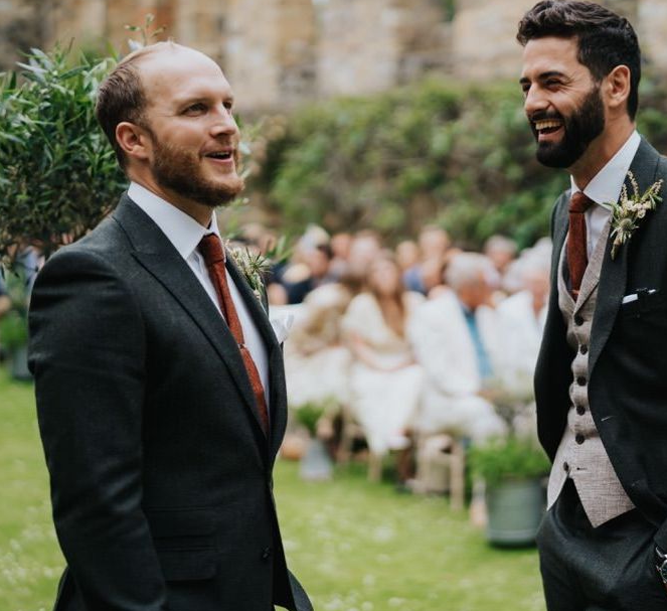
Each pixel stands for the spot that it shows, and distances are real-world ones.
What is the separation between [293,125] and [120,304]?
46.6 feet

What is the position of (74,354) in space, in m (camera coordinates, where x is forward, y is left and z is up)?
(2.35, 0.52, -0.10)

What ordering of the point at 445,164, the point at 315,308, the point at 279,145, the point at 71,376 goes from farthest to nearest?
1. the point at 279,145
2. the point at 445,164
3. the point at 315,308
4. the point at 71,376

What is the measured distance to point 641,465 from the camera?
3.00 m

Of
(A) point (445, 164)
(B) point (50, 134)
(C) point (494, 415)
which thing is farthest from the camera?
(A) point (445, 164)

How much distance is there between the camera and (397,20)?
51.1 ft

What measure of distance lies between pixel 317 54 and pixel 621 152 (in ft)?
48.1

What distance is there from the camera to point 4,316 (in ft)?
48.8

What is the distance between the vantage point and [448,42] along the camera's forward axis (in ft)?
52.8

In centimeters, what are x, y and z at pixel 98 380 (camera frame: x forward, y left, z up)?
(236, 48, -15)

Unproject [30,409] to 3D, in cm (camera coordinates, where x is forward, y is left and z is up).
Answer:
(1239, 324, -111)

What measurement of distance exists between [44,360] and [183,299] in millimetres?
344

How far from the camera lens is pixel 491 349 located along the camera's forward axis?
8.24 meters

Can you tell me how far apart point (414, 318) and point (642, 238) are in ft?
18.1

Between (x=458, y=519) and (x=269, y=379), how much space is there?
5644mm

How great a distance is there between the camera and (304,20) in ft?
58.9

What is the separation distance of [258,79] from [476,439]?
10.9 meters

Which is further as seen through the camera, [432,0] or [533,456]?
[432,0]

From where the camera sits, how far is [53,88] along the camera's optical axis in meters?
4.05

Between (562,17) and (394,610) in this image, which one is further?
(394,610)

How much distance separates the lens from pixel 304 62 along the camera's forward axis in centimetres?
1772

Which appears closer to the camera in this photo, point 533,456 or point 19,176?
point 19,176

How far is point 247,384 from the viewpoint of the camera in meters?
2.60
